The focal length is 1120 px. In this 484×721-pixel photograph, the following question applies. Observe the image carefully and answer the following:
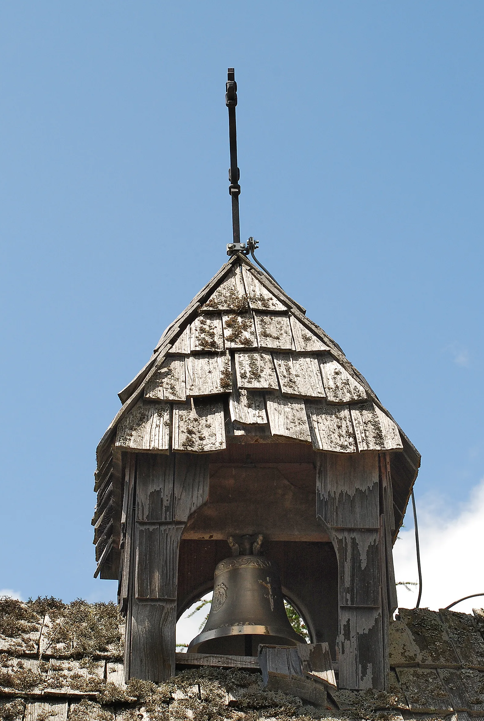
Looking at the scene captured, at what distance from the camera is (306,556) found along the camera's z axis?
6.89m

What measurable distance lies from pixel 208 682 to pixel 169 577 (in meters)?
0.56

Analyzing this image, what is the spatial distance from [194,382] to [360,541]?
119 cm

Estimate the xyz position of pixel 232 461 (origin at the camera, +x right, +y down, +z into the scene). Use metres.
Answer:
(-0.06, 0.62, 6.86)

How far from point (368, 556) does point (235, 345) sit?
1321mm

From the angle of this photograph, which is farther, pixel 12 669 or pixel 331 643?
pixel 331 643

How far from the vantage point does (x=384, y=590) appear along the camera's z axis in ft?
18.6

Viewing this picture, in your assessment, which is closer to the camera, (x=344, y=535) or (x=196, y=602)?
(x=344, y=535)

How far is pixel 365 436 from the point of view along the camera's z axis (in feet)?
19.1

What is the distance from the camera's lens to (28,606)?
19.9 ft

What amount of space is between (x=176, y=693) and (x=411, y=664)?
4.11ft

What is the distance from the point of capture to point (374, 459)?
591cm

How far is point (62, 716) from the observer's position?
499 cm

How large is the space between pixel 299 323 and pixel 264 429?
2.98 ft

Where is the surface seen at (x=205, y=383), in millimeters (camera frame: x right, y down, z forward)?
(-193, 119, 5906)

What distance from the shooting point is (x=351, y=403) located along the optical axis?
5951 millimetres

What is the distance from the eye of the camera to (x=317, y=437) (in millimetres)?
5764

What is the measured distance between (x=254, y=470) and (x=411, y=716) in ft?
6.67

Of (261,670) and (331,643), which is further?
(331,643)

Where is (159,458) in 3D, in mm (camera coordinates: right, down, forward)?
(-425, 510, 5826)

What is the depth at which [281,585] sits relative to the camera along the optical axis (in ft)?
21.8
